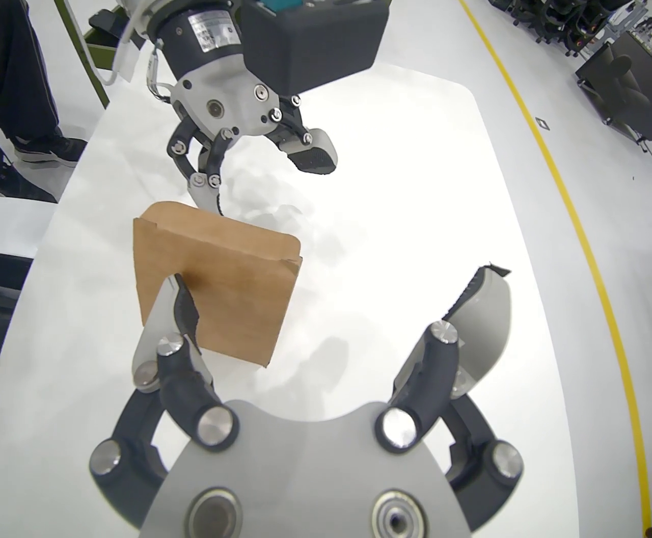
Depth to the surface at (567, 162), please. about 66.7 inches
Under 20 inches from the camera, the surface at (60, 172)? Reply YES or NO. NO
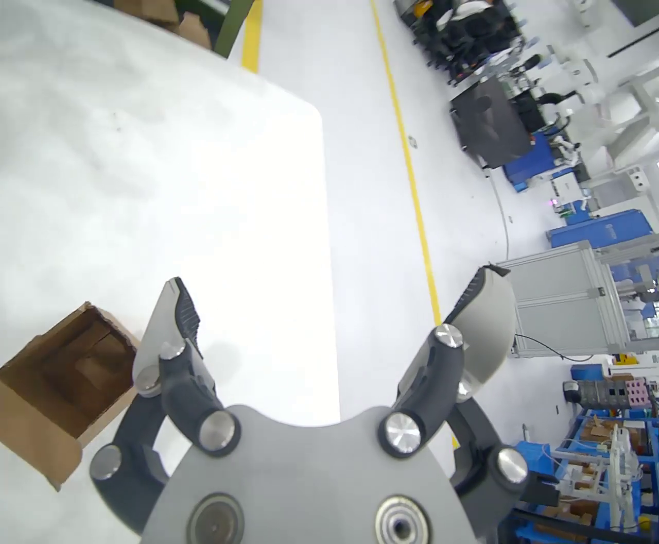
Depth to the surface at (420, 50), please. about 132.9 inches
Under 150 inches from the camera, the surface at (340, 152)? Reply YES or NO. YES
